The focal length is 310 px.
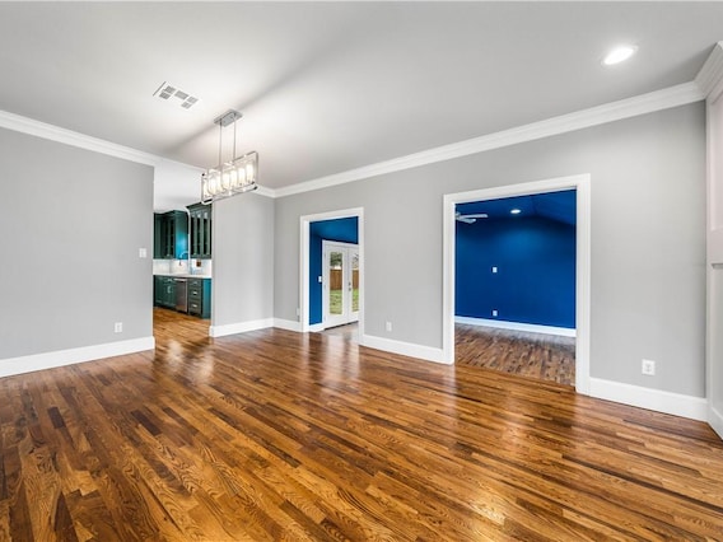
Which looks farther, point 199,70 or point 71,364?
point 71,364

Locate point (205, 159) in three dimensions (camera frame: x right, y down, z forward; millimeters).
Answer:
(-2197, -1557, 4171)

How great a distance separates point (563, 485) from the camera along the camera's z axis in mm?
1760

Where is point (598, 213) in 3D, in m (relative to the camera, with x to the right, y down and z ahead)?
(2.21, -0.54, 2.99)

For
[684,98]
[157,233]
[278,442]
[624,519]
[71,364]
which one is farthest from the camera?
[157,233]

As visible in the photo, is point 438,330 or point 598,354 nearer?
point 598,354

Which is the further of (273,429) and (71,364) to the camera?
(71,364)

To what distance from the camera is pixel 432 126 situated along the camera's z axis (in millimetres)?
3307

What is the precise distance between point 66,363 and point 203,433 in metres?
2.64

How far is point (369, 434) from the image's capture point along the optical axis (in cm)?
222

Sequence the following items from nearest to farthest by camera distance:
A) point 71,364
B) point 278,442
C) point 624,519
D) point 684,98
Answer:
point 624,519
point 278,442
point 684,98
point 71,364

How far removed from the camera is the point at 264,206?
5729 millimetres

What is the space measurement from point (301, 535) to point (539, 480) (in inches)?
53.1

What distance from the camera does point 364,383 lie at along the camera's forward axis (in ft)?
10.5

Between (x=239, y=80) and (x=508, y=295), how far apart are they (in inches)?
246

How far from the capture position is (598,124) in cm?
299

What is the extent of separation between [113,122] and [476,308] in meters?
7.05

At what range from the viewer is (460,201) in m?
3.80

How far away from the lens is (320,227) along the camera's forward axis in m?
5.66

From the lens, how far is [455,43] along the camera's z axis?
2.09m

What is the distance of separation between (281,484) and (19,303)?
11.9 feet

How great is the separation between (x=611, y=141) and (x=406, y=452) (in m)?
3.23

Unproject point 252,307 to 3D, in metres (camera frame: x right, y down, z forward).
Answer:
(-2.03, 0.67, 5.54)
